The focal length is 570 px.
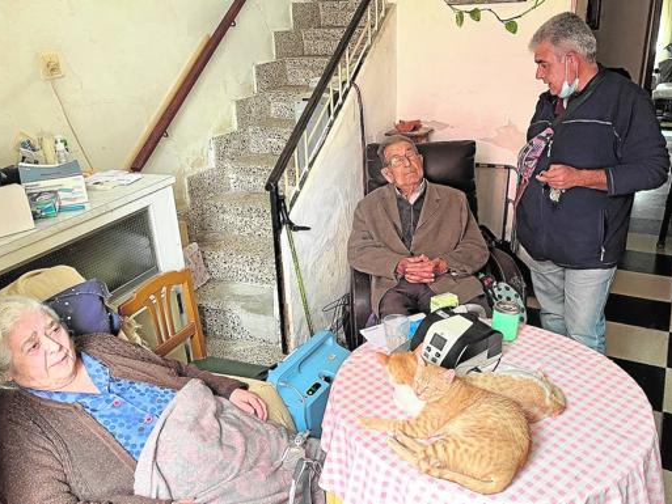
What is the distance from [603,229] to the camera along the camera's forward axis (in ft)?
6.34

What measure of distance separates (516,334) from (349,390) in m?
0.55

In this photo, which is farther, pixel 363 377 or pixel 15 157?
pixel 15 157

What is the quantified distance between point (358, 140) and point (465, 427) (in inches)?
85.9

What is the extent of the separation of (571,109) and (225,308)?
1.93 meters

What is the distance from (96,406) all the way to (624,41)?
6.90 meters

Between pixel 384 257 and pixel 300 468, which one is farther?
pixel 384 257

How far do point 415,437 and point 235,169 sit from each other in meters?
2.62

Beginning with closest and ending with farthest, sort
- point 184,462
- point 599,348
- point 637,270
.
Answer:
point 184,462
point 599,348
point 637,270

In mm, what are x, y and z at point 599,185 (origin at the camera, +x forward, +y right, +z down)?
(1862, 875, -222)

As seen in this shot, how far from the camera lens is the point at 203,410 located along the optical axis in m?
1.59

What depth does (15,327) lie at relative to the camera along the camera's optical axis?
4.74 ft

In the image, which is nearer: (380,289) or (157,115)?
(380,289)

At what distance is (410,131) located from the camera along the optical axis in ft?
10.9

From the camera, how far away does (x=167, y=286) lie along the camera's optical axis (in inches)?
82.4

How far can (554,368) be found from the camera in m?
1.50

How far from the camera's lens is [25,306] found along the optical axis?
4.89 ft

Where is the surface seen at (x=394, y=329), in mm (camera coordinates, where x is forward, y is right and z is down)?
(1654, 172, 225)

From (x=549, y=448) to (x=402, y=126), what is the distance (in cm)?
244

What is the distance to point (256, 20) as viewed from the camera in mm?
3783

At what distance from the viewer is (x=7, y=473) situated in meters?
1.36

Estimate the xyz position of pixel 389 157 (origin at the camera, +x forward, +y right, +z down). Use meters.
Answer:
(2.42, 0.23, -0.40)

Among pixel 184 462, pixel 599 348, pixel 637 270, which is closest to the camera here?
pixel 184 462
